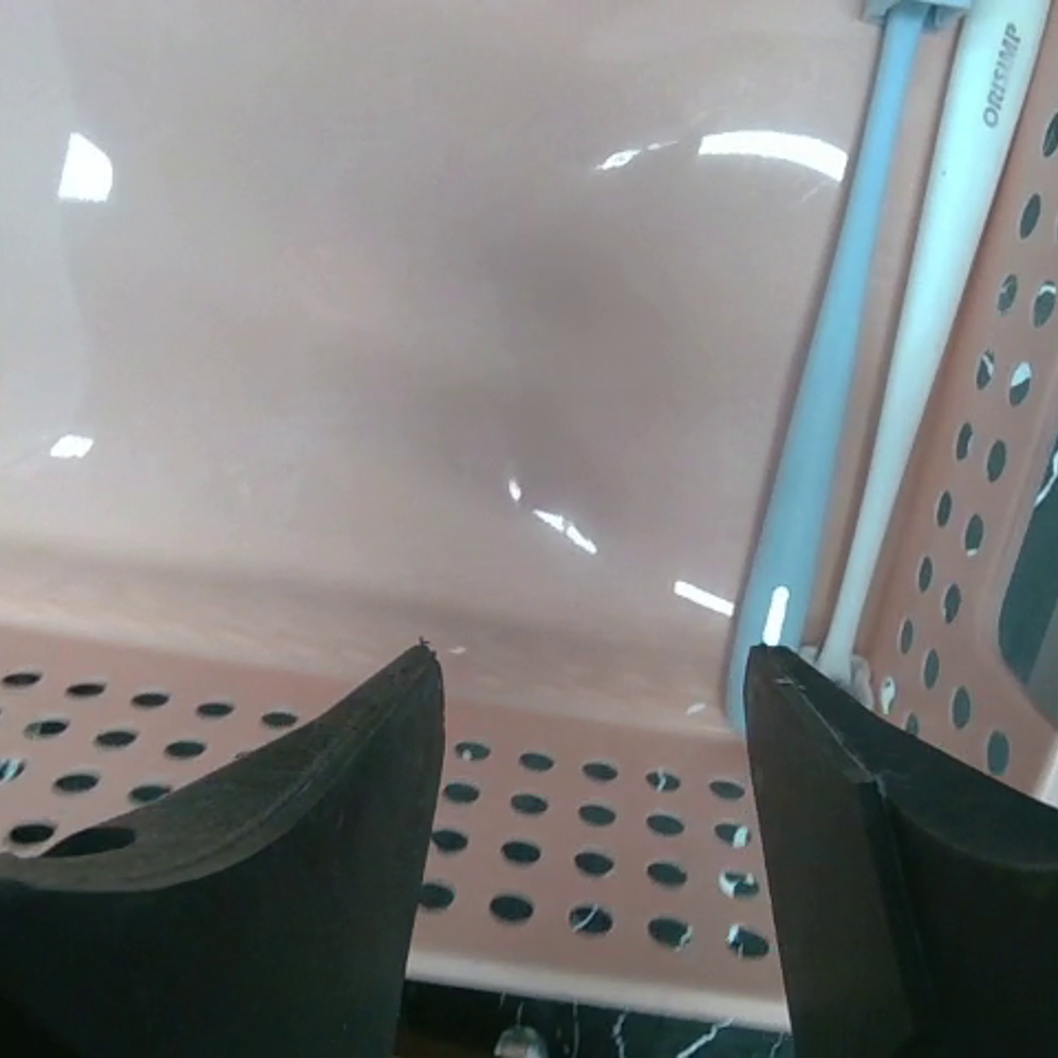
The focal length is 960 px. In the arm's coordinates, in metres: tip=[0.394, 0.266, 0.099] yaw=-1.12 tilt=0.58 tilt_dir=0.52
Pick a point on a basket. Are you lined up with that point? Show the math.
Basket: at (155, 428)
Where the gripper would land: (582, 518)
Error right in the picture ≈ -0.098 m
Error up in the picture ≈ 0.021 m
Picture right, in the arm's axes = (cos(yaw), sin(yaw)) = (cos(-1.12), sin(-1.12)) = (0.436, -0.900)
Picture up, in the arm's axes = (-sin(yaw), cos(yaw)) = (0.900, 0.436)
Move = error right · picture right + error up · picture up = -0.098 · (0.436, -0.900) + 0.021 · (0.900, 0.436) = (-0.024, 0.097) m
Goal = tip + move = (0.394, 0.266) + (-0.024, 0.097) = (0.370, 0.363) m
Length of the move = √((-0.024)² + 0.097²) = 0.100 m
Lined up (within 0.02 m)? 0.100 ≥ 0.02, so no
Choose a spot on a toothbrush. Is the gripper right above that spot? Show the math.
Toothbrush: at (999, 45)
Where the gripper would land: (582, 518)
Error right in the picture ≈ 0.080 m
Error up in the picture ≈ 0.098 m
Picture right, in the arm's axes = (cos(yaw), sin(yaw)) = (cos(-1.12), sin(-1.12)) = (0.436, -0.900)
Picture up, in the arm's axes = (-sin(yaw), cos(yaw)) = (0.900, 0.436)
Move = error right · picture right + error up · picture up = 0.080 · (0.436, -0.900) + 0.098 · (0.900, 0.436) = (0.123, -0.029) m
Goal = tip + move = (0.394, 0.266) + (0.123, -0.029) = (0.517, 0.237) m
Length of the move = √(0.123² + (-0.029)²) = 0.126 m
Lined up (within 0.02 m)? 0.126 ≥ 0.02, so no
